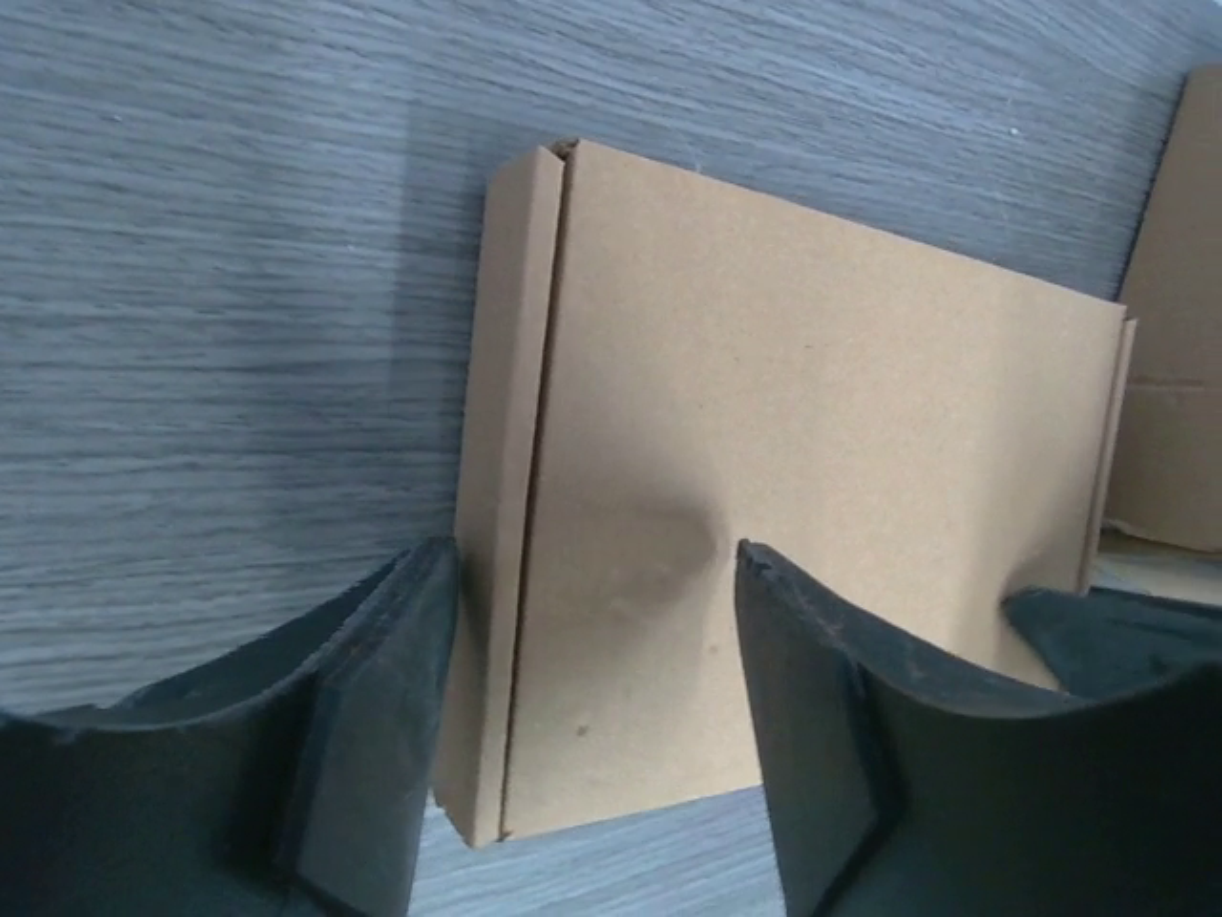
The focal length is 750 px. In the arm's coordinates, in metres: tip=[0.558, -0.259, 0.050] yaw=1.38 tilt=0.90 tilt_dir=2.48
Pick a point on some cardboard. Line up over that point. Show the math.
Cardboard: at (871, 402)
Spot straight below the gripper: (595, 554)
Gap right in the picture ≈ 0.067 m
Gap up in the picture ≈ 0.029 m
Picture right, in the arm's axes = (cos(yaw), sin(yaw)) = (cos(1.38), sin(1.38)) = (0.190, 0.982)
Picture up, in the arm's axes = (-sin(yaw), cos(yaw)) = (-0.982, 0.190)
Move = gap right * picture right + gap up * picture up = 0.067 * (0.190, 0.982) + 0.029 * (-0.982, 0.190) = (-0.016, 0.071) m
New position = tip + move = (0.558, -0.259) + (-0.016, 0.071) = (0.542, -0.188) m
Distance to move = sqrt((-0.016)^2 + 0.071^2) = 0.073 m
Lined up already (within 0.02 m)? 0.073 >= 0.02, so no
